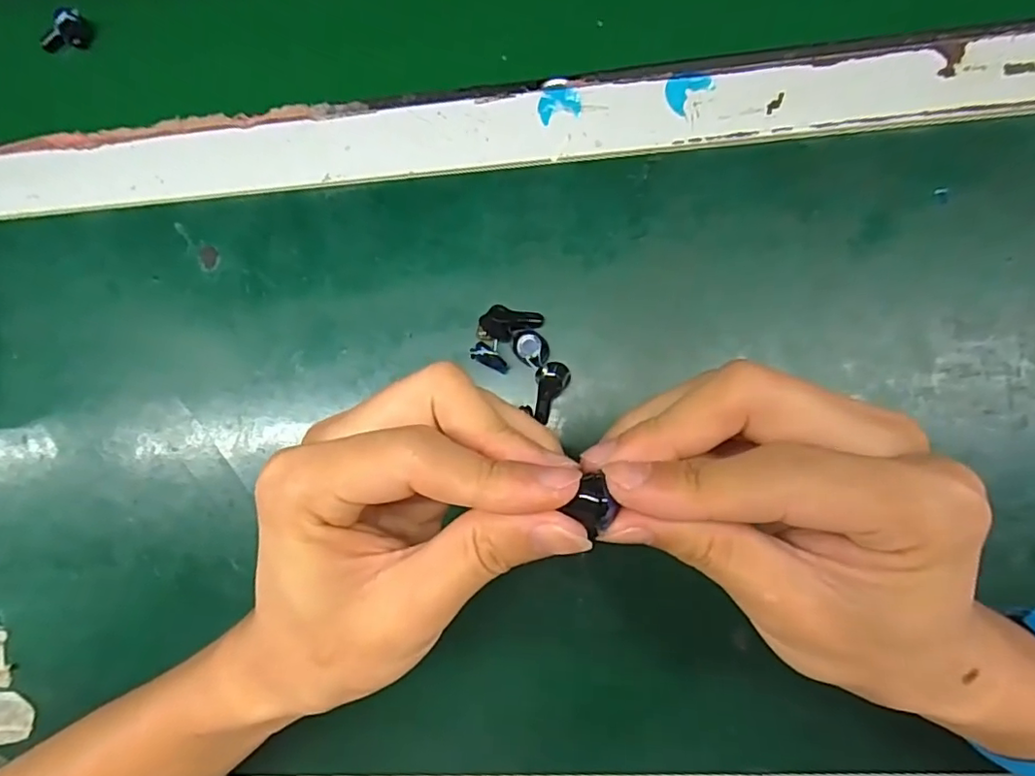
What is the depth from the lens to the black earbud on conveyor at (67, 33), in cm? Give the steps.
Edge pixels: (42, 37), (94, 37)
Actual size parallel to the image plane ≈ 3.0 cm
Apparent size = 94 - 42 = 52 px
Focal length ≈ 580 px
Distance from the camera = focal length · actual size / apparent size = 580 · 3.0 / 52 = 33.5 cm
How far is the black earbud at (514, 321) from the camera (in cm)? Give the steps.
Edge pixels: (479, 317), (542, 326)
Actual size parallel to the image plane ≈ 3.1 cm
Apparent size = √((542 - 479)² + (326 - 317)²) = 64 px
Distance from the camera = focal length · actual size / apparent size = 580 · 3.1 / 64 = 28.1 cm
